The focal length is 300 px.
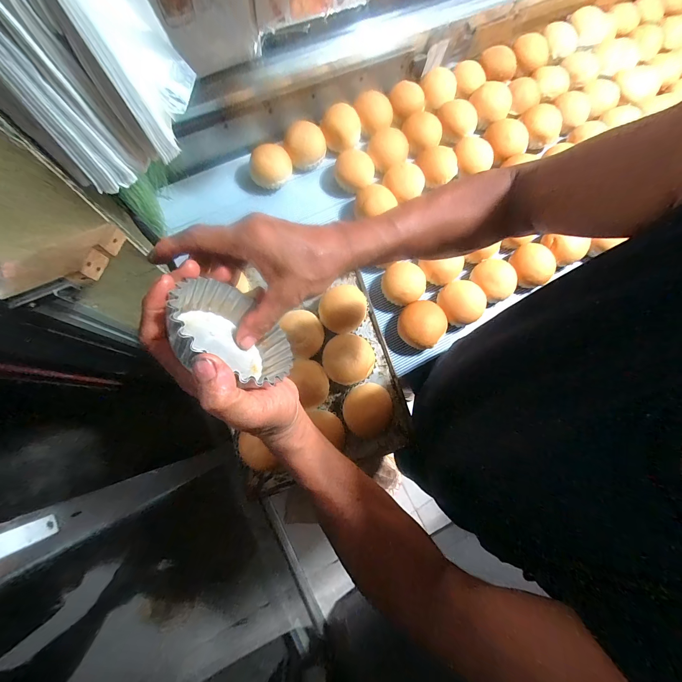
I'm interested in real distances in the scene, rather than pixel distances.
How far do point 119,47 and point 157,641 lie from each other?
151.2 cm

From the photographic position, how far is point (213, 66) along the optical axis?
1.722 feet

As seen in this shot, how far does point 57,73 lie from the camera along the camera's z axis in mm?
300

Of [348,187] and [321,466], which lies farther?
[348,187]

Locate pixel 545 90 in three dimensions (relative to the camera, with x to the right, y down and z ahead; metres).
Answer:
(0.481, -0.588, 0.708)

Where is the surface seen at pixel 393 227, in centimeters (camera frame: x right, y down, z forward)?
(4.9, -10.7, 28.5)

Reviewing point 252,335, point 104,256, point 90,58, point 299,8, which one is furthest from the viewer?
point 299,8

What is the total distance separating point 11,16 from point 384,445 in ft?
2.215

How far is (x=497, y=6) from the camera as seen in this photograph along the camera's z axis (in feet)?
2.155

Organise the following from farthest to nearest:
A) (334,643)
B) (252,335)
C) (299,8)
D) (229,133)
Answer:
1. (334,643)
2. (229,133)
3. (299,8)
4. (252,335)

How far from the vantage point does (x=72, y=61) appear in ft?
0.990

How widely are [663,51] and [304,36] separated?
3.058ft

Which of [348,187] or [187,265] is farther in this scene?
[348,187]

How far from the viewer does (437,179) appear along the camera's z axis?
65.7 cm

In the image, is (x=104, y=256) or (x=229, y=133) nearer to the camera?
(x=104, y=256)

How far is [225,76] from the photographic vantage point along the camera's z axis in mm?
543

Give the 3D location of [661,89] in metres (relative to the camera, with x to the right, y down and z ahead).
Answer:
(0.790, -0.620, 0.745)

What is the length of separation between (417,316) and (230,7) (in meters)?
0.584

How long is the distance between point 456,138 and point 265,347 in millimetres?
711

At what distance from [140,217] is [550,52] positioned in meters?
1.040

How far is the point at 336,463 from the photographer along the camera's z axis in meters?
0.277

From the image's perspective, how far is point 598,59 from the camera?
746 mm

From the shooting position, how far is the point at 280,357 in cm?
25.9
